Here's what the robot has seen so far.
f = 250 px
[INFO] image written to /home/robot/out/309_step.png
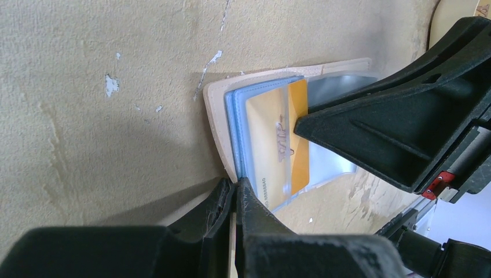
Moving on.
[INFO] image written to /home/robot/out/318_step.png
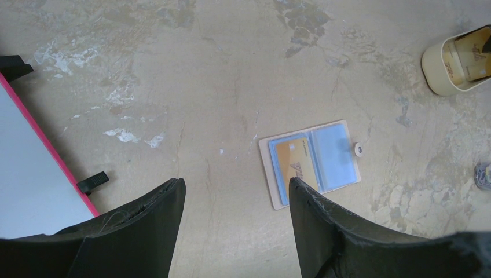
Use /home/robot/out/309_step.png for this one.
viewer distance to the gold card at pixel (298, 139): 0.181 metres
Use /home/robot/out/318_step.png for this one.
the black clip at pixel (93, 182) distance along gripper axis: 0.067 metres
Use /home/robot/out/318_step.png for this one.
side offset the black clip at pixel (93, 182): Left 0.162 metres
